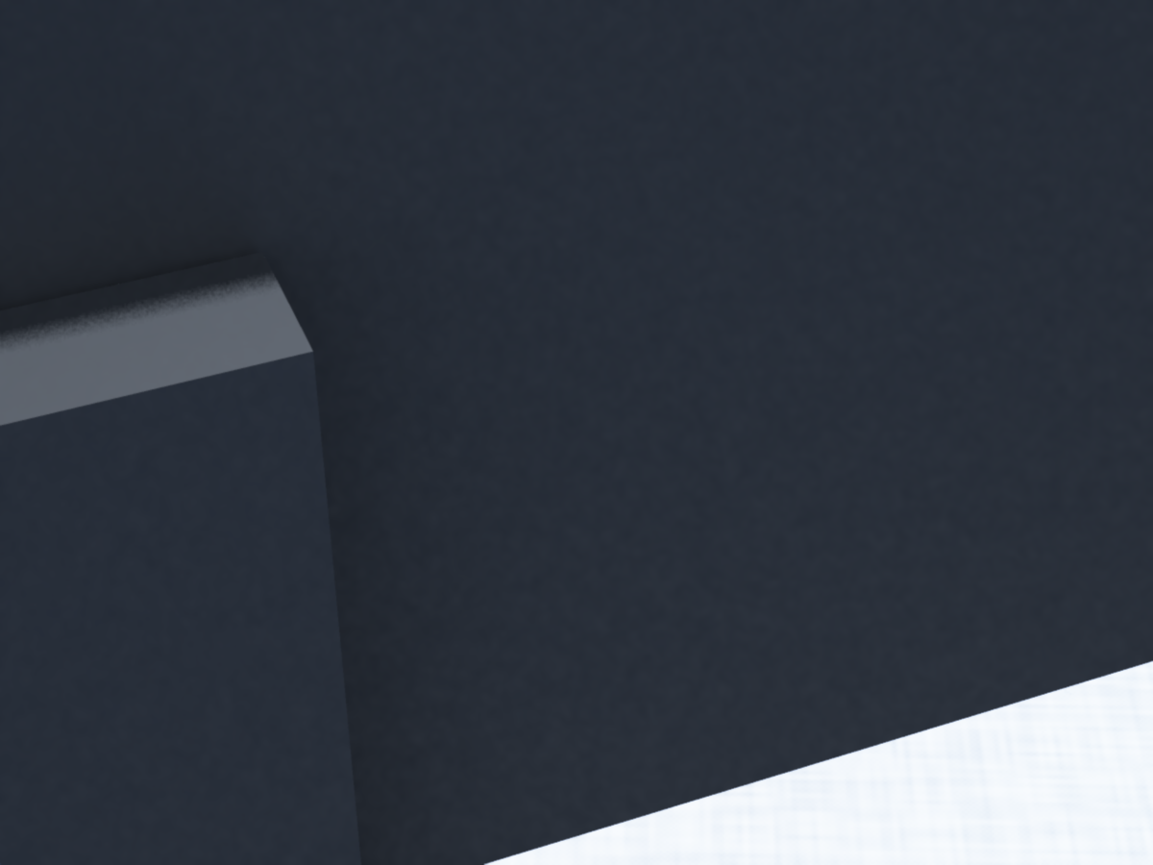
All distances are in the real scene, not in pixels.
Pixel (772, 765) and pixel (257, 705) are 5.2in apart.
Pixel (983, 400) and pixel (1035, 767) are 9.7in apart.
Pixel (703, 805) and pixel (639, 690) are 8.2in apart.
From the camera's viewpoint, the farther of pixel (1035, 767) and pixel (983, 400) is pixel (1035, 767).
The estimated depth of pixel (257, 705) from the camera is 14.5in.
Of the two, pixel (772, 765) and pixel (703, 805), the one nearest the camera is pixel (772, 765).
Relative to the camera, pixel (639, 690) sits at a depth of 17.3in.
Judging by eye, pixel (760, 736) is 18.1in from the camera.
